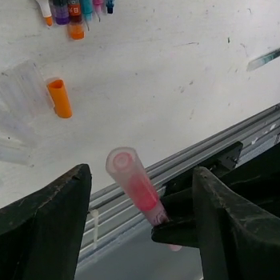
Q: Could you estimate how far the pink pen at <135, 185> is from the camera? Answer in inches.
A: Approx. 5.2 inches
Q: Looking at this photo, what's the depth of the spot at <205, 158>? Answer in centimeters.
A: Approx. 50.8 centimeters
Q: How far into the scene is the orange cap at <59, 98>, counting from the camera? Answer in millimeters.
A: Approx. 242 millimeters
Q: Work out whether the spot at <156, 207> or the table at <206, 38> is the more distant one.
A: The table at <206, 38>
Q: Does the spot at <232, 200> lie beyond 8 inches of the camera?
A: Nope
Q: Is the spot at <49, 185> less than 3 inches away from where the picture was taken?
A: Nope
